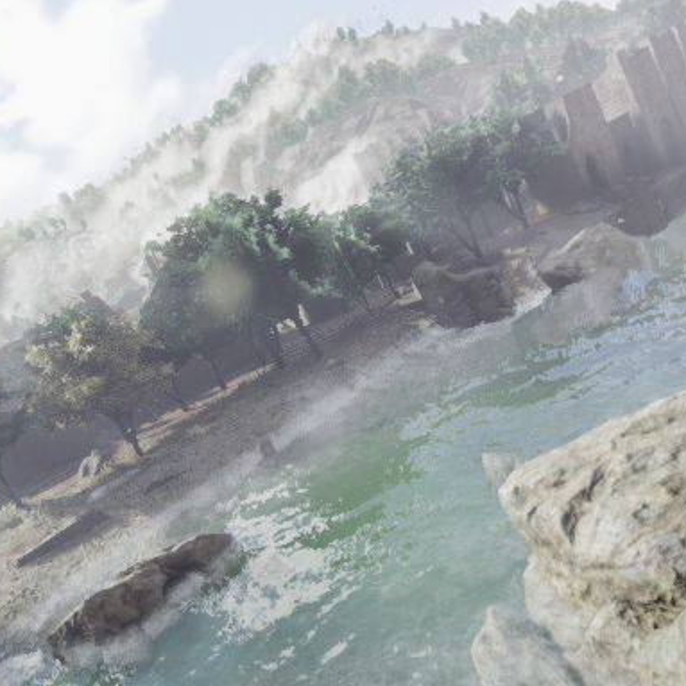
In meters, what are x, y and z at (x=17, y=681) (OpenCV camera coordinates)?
(-9.83, 10.22, 16.07)

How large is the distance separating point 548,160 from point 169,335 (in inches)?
1707

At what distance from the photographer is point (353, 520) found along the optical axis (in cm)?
1949

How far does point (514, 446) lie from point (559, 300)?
13.8m

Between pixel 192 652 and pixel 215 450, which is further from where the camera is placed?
pixel 215 450

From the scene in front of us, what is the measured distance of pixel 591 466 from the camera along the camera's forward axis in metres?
10.8

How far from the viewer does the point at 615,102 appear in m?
64.1

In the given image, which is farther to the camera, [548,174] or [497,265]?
[548,174]

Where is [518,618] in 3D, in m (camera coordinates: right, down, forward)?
(3.13, 5.08, 11.07)

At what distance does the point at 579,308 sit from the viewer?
30.6 m

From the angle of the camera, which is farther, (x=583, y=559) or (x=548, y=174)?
(x=548, y=174)

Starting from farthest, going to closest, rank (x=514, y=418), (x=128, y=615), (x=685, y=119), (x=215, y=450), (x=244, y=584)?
(x=685, y=119)
(x=215, y=450)
(x=514, y=418)
(x=244, y=584)
(x=128, y=615)

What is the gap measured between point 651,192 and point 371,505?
4928 centimetres

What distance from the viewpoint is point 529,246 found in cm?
5188

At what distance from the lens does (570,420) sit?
21135 mm

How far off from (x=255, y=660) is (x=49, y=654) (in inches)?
318

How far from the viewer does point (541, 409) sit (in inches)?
868

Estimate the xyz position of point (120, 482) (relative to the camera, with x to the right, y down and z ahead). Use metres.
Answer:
(-11.33, 7.12, 27.77)

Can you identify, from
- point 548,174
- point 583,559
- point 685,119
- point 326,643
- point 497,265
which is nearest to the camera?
point 583,559

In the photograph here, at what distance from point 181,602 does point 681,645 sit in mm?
13071

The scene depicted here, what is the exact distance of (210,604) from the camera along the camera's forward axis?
1727 cm

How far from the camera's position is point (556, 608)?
35.9 feet

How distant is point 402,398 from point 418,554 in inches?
513
